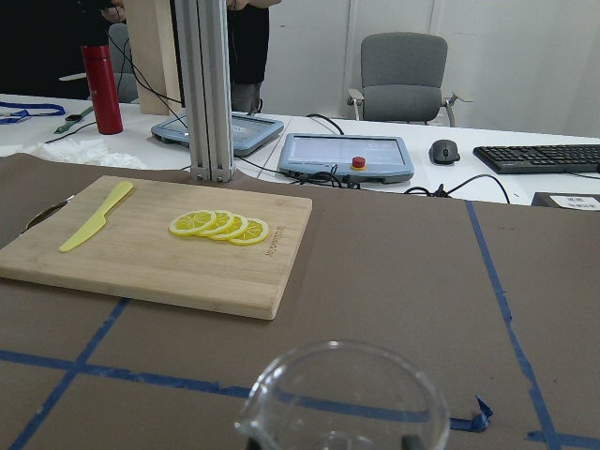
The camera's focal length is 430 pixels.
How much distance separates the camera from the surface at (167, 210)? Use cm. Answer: About 58.4 cm
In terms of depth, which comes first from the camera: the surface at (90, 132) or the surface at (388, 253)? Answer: The surface at (388, 253)
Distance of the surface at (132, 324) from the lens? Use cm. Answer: About 42.5 cm
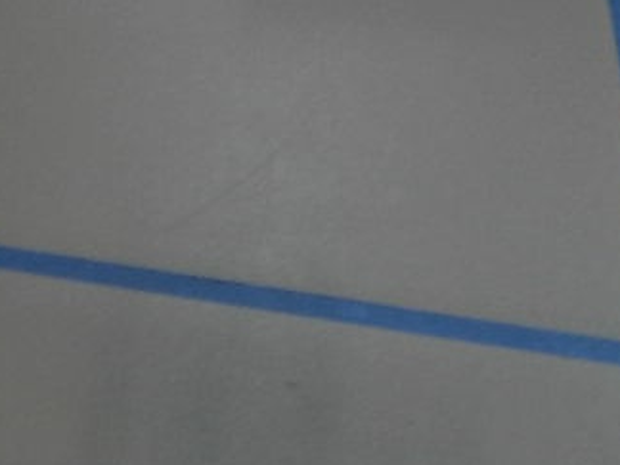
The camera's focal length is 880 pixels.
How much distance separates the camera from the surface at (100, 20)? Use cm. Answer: About 40.9 cm
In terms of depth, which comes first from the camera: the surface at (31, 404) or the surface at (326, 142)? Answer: The surface at (31, 404)
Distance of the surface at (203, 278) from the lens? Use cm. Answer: About 33.6 cm
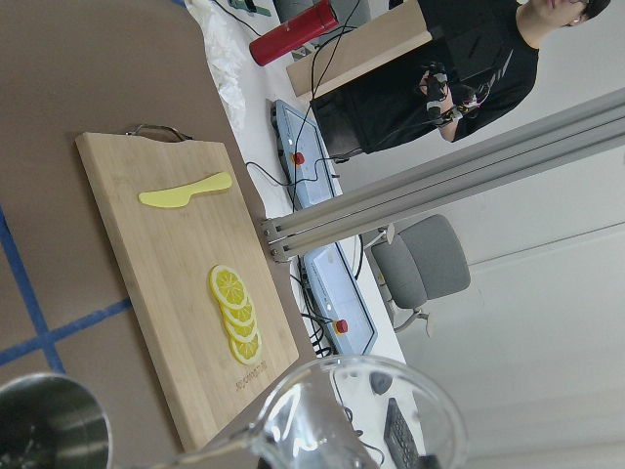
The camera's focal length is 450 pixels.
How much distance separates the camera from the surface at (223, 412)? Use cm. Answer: About 48.4 cm
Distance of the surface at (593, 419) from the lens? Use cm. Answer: About 225.0 cm
